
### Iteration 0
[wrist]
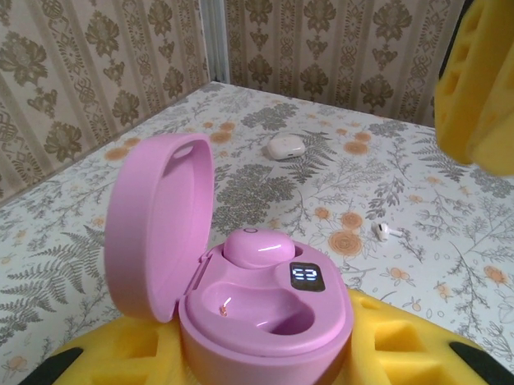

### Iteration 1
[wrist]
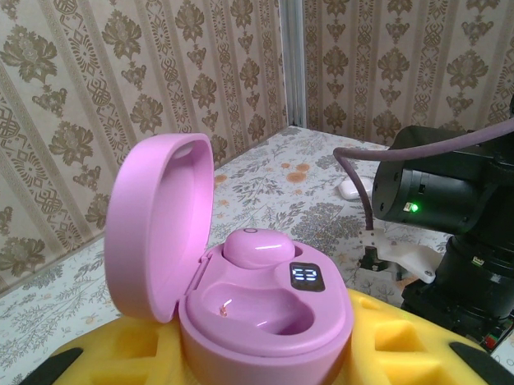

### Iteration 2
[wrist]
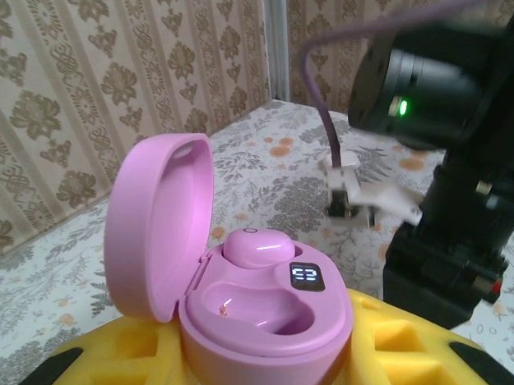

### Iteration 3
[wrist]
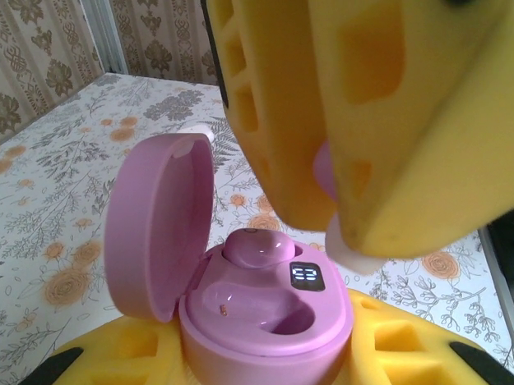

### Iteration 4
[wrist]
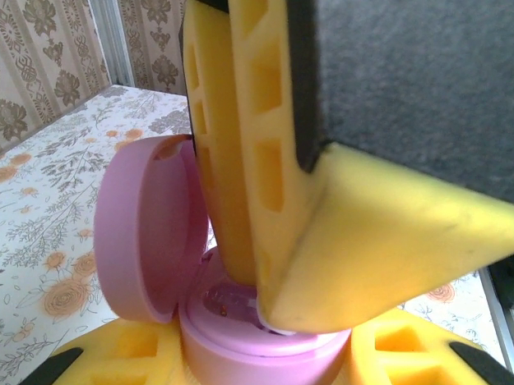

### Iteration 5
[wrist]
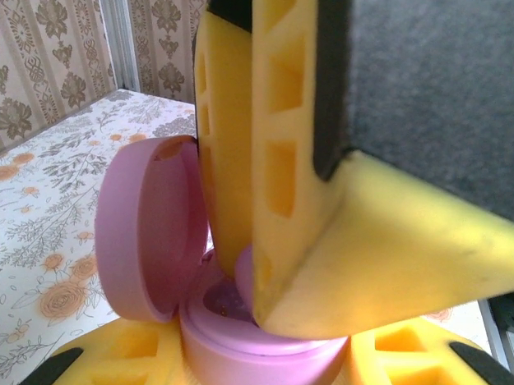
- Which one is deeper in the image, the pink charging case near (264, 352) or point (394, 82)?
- The pink charging case near (264, 352).
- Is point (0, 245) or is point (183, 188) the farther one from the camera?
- Point (0, 245).
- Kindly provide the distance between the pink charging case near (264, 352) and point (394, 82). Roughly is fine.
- 49 mm.
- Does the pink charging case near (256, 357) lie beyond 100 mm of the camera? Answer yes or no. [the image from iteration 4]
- No.
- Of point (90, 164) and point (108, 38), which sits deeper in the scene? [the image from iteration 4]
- Point (108, 38).
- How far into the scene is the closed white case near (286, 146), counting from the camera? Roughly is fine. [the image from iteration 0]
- 521 mm.
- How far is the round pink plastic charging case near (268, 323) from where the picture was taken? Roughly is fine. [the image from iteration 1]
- 71 mm.
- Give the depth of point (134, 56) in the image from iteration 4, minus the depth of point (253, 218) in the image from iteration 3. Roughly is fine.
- 351 mm.
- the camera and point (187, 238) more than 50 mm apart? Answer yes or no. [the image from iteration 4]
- Yes.
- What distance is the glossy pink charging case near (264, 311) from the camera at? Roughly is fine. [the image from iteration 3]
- 71 mm.
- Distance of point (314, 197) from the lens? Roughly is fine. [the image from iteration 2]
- 506 mm.
